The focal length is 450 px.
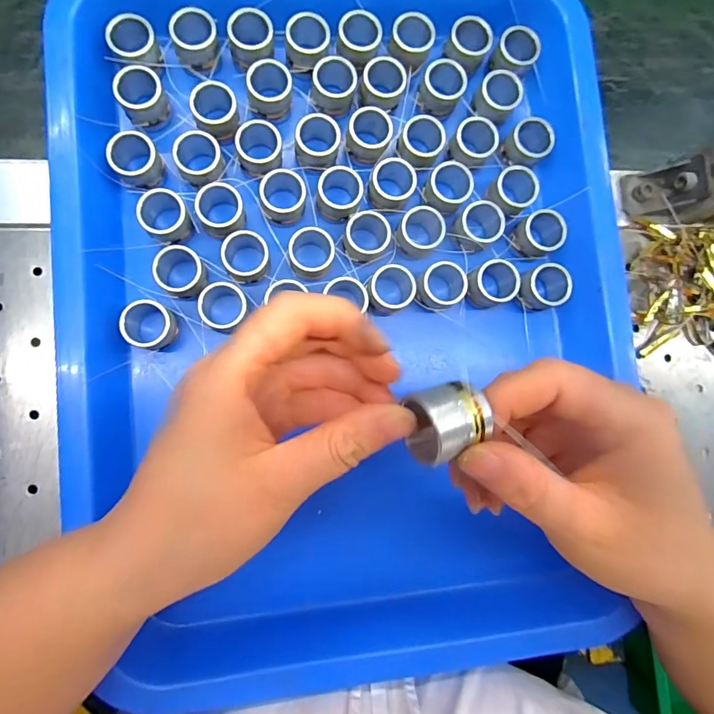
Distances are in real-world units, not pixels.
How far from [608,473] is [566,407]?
29 millimetres

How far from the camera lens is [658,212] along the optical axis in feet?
0.981

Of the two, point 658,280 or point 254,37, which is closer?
point 254,37

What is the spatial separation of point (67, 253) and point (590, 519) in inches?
9.80

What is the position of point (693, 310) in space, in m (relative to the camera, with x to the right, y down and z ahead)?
(0.209, -0.030, 0.290)

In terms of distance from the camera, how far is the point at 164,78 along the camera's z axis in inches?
9.96

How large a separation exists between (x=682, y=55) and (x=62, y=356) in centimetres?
44.5

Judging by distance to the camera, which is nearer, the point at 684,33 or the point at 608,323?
the point at 608,323

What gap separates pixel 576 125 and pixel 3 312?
340 mm

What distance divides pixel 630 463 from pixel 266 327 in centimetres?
13.1

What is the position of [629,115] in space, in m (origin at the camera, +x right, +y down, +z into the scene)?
(0.188, -0.167, 0.317)

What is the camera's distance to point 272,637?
9.99 inches

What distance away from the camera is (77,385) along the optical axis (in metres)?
0.210

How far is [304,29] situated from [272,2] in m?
0.022

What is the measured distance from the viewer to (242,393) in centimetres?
14.7

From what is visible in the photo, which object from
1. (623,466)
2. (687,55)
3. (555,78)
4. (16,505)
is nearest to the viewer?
(623,466)

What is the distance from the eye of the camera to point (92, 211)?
0.226 metres

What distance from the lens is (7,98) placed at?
25.3 centimetres

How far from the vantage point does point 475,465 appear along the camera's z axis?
0.497 feet

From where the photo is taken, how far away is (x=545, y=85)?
0.913 ft

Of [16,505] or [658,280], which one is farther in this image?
[658,280]

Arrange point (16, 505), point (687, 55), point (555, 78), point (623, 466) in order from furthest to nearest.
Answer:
1. point (687, 55)
2. point (555, 78)
3. point (16, 505)
4. point (623, 466)

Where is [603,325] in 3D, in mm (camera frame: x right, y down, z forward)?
(137, -18, 257)
